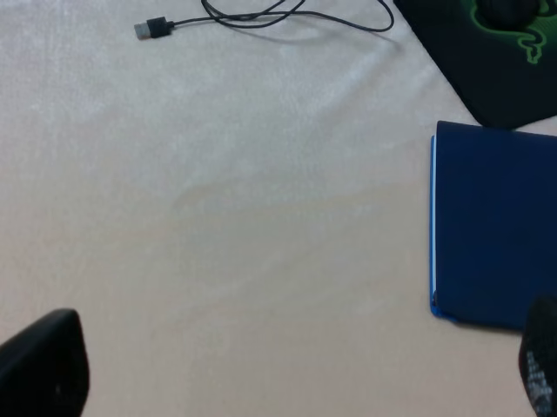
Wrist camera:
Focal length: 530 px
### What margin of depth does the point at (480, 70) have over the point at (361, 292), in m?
About 0.108 metres.

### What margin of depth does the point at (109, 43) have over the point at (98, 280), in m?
About 0.116 metres.

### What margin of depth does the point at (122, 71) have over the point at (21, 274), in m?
About 0.098 metres.

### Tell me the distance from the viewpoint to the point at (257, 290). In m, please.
About 0.366 metres.

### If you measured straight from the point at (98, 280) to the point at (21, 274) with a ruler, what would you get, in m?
About 0.054 metres.

